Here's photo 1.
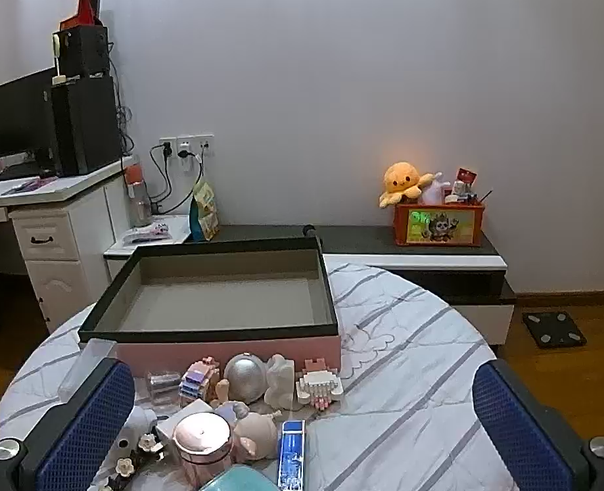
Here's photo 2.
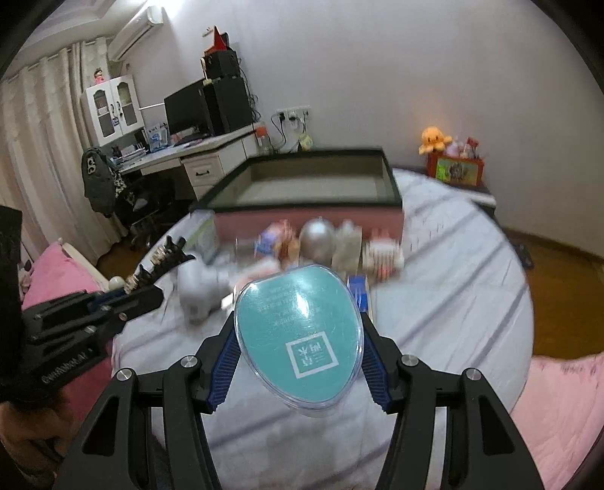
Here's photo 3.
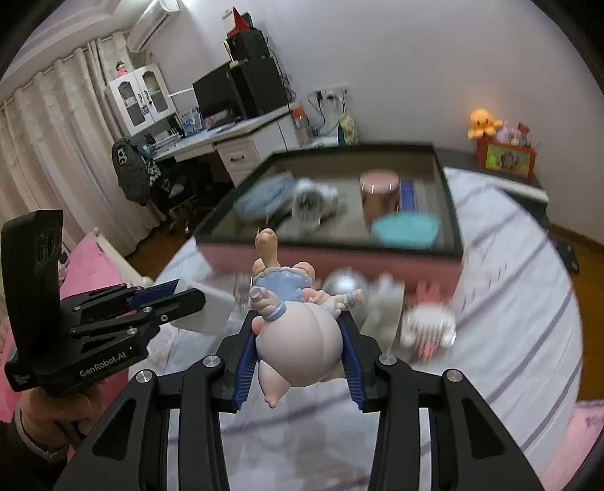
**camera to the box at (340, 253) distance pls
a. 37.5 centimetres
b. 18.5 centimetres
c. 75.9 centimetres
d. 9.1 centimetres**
b

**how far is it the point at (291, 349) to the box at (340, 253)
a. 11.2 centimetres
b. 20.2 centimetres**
a

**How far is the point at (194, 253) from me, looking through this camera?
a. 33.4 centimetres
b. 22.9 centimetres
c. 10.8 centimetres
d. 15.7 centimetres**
a

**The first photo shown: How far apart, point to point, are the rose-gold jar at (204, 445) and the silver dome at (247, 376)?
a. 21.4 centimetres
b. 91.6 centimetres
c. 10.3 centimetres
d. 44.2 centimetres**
c

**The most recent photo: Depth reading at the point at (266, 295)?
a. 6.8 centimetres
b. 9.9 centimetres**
b

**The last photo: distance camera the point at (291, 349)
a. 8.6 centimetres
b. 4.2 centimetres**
a

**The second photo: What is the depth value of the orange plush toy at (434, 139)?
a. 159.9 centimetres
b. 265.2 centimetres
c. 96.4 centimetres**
c

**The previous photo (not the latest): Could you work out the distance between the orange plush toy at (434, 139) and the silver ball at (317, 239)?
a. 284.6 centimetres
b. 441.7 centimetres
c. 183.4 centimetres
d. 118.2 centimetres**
d

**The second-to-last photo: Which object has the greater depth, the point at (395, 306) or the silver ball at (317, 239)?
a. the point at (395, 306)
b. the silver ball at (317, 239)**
b

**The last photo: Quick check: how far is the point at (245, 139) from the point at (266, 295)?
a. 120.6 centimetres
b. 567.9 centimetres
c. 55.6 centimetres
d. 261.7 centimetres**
a

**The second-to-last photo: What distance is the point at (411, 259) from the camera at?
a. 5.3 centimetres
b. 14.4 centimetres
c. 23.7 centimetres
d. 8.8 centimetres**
c

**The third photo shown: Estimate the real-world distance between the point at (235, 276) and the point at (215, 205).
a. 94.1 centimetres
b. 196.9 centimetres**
b

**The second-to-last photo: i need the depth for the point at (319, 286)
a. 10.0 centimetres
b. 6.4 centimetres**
a

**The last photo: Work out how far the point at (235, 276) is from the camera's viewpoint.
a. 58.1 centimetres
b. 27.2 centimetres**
b

